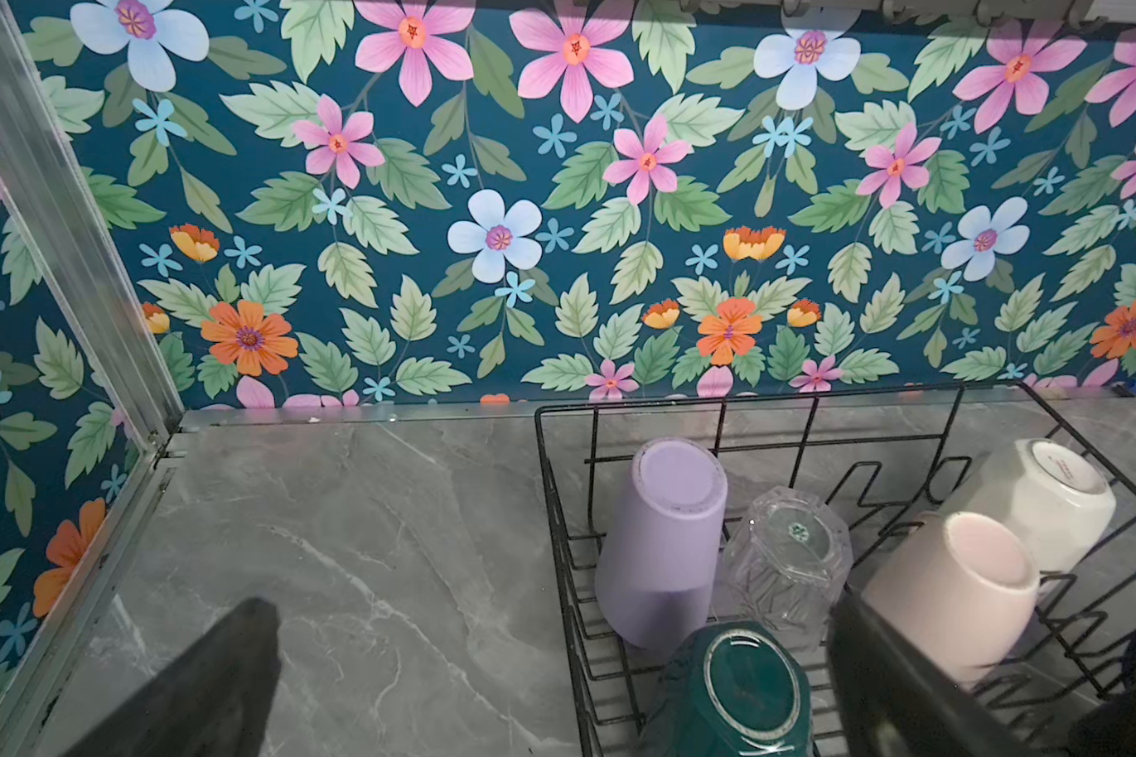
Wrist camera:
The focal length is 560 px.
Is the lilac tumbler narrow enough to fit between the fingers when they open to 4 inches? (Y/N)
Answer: Y
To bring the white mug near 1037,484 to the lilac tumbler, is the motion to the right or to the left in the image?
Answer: left
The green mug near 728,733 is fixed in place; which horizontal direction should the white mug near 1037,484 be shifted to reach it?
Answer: left
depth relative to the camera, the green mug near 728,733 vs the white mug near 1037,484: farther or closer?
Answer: closer
